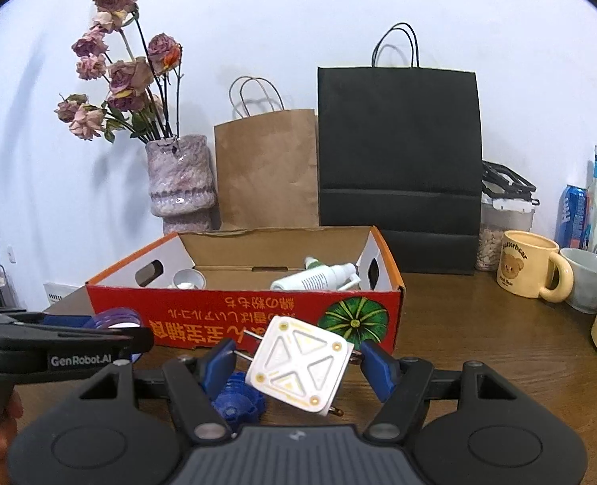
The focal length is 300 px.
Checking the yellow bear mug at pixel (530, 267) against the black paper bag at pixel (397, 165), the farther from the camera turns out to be the black paper bag.
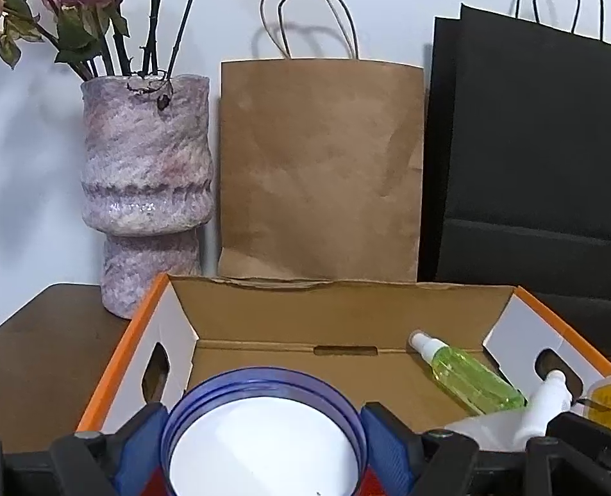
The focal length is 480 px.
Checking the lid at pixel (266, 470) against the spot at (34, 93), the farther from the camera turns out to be the spot at (34, 93).
